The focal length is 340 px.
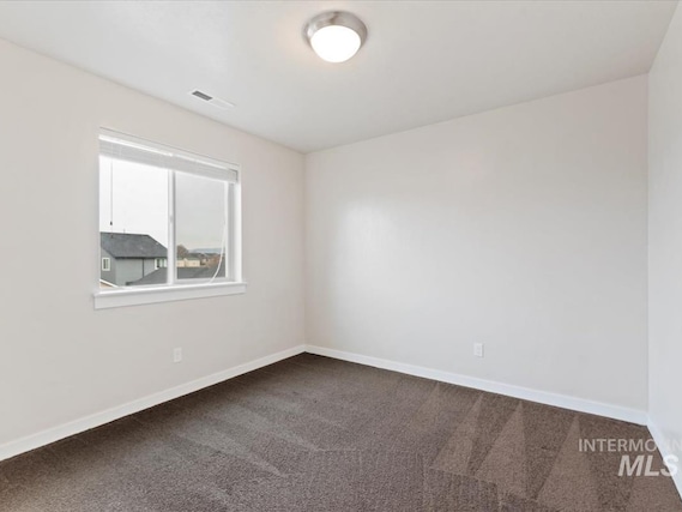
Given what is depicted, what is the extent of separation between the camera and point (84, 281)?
2411mm

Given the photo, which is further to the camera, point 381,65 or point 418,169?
point 418,169

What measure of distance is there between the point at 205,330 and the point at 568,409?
10.5ft

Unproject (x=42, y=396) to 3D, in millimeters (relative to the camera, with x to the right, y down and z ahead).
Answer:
(-1935, 909, 2197)

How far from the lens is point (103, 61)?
229 cm

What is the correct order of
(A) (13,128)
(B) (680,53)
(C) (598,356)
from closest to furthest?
(B) (680,53)
(A) (13,128)
(C) (598,356)

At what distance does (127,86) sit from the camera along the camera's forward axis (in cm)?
263

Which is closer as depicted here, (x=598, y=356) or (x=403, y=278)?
(x=598, y=356)

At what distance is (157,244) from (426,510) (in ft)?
9.14

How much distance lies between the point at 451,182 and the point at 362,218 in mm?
1067

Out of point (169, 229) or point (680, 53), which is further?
point (169, 229)

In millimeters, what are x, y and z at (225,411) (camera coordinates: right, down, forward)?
(-914, 1237, 2683)

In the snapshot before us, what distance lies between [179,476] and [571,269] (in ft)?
10.2

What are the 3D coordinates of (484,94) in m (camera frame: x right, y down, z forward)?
(1.18, -1.33, 2.75)

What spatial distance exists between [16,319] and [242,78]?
2183 millimetres

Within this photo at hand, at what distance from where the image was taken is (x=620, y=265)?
8.25 ft

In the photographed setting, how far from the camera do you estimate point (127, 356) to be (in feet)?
8.64

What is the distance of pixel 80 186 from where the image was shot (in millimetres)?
2401

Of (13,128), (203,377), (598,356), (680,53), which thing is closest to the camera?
(680,53)

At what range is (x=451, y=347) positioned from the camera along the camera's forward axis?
3.29m

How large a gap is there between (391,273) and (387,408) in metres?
1.41

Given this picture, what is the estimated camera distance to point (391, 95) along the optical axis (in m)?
2.77

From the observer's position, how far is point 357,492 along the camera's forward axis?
5.84 ft
